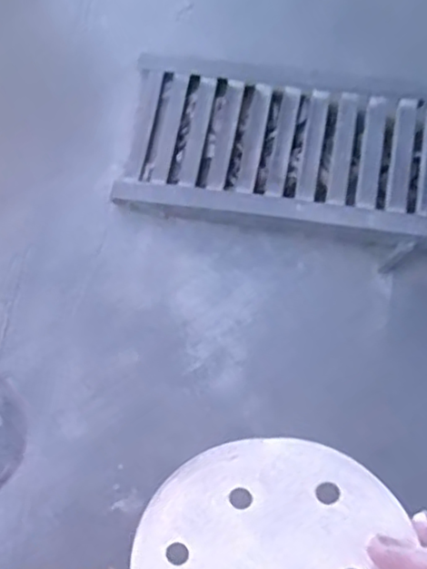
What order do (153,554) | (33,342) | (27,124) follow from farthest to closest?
(27,124), (33,342), (153,554)

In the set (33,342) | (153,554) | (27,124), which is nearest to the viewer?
(153,554)

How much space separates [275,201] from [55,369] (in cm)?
55.7

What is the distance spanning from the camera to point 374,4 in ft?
4.843

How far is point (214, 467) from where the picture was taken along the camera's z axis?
307 millimetres

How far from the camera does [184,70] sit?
4.891ft

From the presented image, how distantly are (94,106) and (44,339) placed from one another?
0.519 meters

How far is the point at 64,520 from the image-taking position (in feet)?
4.019

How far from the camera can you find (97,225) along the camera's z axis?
4.739ft

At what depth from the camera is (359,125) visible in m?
1.421

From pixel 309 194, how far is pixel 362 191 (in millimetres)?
98

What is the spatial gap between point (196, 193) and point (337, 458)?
1.171 m

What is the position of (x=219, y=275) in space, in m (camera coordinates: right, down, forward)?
(0.008, -0.012, 1.424)

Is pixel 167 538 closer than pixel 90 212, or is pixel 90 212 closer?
pixel 167 538

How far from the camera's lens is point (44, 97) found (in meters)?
1.523

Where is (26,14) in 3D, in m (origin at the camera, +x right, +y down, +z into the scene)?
(-0.418, -0.584, 1.552)

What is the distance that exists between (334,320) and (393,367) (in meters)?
0.151

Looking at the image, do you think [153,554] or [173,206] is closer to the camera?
[153,554]

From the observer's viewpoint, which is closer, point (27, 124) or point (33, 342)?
point (33, 342)

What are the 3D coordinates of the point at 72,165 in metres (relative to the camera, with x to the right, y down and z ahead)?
(-0.311, -0.252, 1.493)

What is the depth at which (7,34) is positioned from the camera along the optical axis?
1551mm

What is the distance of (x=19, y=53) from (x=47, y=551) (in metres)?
1.076

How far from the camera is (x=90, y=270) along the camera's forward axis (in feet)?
4.689
